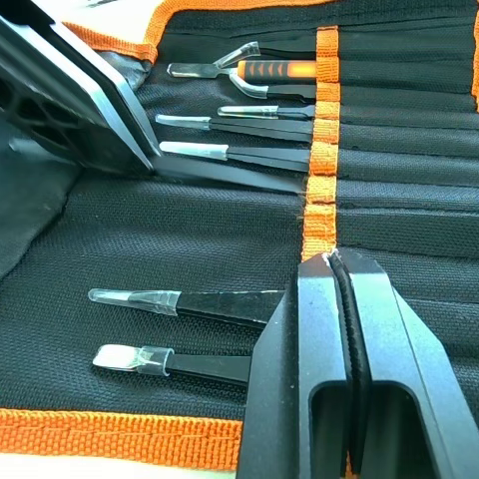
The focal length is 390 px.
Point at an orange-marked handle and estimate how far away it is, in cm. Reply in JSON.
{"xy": [260, 72], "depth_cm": 17.7}
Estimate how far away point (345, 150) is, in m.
0.150
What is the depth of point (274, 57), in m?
0.186
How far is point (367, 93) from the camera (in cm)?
17.2
